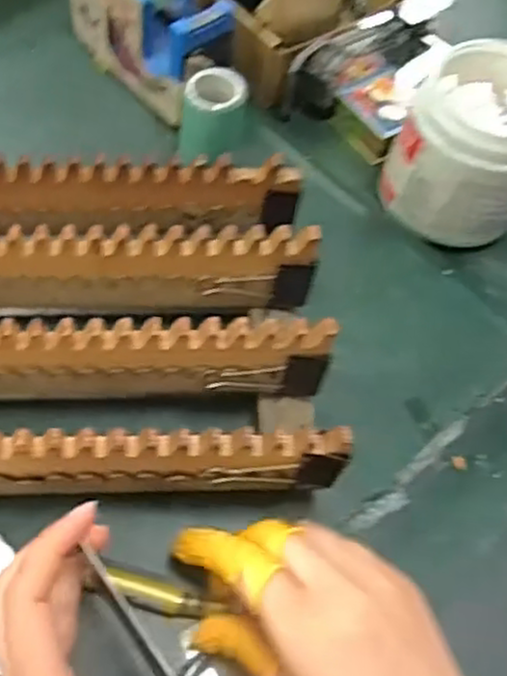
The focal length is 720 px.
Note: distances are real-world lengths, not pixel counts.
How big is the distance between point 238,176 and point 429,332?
5.95 inches

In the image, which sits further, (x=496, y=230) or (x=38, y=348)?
(x=496, y=230)

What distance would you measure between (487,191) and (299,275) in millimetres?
149

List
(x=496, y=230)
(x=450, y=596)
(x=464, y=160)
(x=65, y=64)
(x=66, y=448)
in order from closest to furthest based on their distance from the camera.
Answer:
(x=66, y=448) → (x=464, y=160) → (x=496, y=230) → (x=65, y=64) → (x=450, y=596)

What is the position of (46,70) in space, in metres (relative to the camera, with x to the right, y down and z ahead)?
(-0.166, -0.216, 0.552)

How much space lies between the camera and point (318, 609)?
0.982ft

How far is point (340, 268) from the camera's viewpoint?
1.624ft

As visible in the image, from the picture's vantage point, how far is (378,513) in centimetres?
39.7

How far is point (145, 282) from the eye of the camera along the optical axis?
0.395 metres

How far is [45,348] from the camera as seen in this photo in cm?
33.9

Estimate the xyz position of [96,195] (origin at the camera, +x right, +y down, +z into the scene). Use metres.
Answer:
(-0.090, -0.082, 0.399)

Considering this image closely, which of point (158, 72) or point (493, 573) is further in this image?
point (493, 573)

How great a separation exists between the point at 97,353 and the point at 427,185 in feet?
0.836

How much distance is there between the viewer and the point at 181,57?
462mm

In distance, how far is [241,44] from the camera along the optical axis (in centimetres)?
54.0

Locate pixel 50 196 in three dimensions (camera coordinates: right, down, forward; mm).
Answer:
(-116, -81, 397)

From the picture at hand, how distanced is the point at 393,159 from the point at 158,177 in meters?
0.190

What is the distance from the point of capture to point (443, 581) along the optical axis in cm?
122.0

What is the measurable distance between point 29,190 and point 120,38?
6.65 inches

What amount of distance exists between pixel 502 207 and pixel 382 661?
0.305 m

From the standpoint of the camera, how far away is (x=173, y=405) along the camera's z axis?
0.403 m

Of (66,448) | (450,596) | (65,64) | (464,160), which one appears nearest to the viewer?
(66,448)

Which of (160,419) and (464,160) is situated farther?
(464,160)
